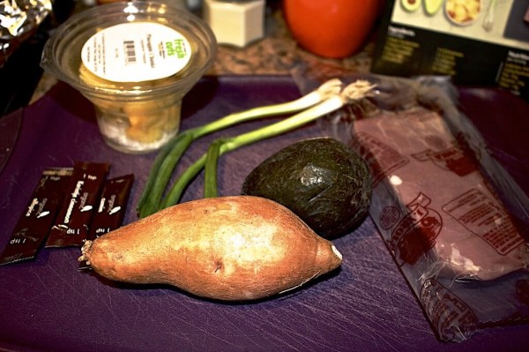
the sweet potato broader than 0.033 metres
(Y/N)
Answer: Y
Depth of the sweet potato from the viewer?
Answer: About 0.533 metres.
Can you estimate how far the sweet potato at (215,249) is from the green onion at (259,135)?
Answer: Straight line: 0.167 metres.
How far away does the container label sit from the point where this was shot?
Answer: Roughly 0.654 metres from the viewpoint.
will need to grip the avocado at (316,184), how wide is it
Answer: Around 0.086 metres across.
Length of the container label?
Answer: About 0.088 metres.
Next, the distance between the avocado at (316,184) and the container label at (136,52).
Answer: Estimated: 0.194 metres.
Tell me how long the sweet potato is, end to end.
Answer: Probably 0.170 metres.
